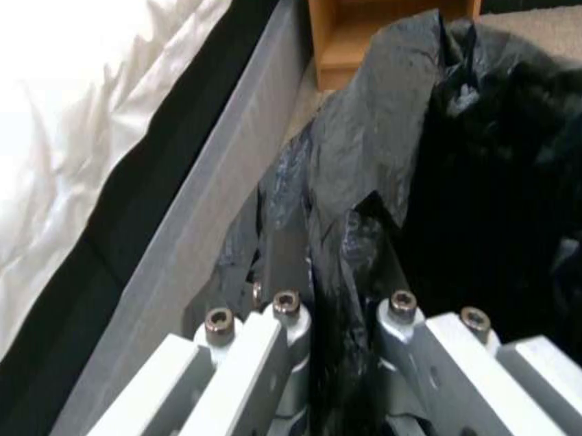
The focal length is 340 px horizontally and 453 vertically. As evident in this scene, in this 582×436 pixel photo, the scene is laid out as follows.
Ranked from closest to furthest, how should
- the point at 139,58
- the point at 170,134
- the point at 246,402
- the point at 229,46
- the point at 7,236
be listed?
the point at 246,402
the point at 7,236
the point at 139,58
the point at 170,134
the point at 229,46

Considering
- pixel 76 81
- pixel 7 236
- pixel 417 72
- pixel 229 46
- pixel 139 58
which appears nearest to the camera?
pixel 417 72

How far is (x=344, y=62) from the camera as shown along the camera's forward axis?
3.008ft

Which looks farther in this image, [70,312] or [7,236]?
[70,312]

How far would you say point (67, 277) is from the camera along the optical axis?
373 mm

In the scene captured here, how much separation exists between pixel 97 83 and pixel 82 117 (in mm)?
31

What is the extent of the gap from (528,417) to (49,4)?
0.371m

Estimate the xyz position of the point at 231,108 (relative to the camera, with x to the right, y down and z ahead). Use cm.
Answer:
(-11.9, -16.3, 66.7)

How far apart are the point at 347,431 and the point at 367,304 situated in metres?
0.029

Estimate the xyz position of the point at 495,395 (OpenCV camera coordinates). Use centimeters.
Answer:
(4.1, 2.6, 6.5)

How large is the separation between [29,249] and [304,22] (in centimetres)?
87.6

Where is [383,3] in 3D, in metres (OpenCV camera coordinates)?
(0.292, -0.510, 1.062)

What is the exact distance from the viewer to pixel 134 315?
440 millimetres

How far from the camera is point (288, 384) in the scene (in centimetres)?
9.2

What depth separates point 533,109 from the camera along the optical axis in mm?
159

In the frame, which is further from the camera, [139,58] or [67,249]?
[139,58]

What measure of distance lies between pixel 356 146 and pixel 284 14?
0.844 metres

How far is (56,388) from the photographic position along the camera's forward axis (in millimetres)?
367

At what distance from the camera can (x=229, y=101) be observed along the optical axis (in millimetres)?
679

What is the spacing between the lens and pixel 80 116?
1.029 ft

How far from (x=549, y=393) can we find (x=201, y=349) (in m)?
0.078

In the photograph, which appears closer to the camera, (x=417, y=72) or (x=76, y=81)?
(x=417, y=72)

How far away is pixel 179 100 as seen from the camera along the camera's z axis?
1.752 feet
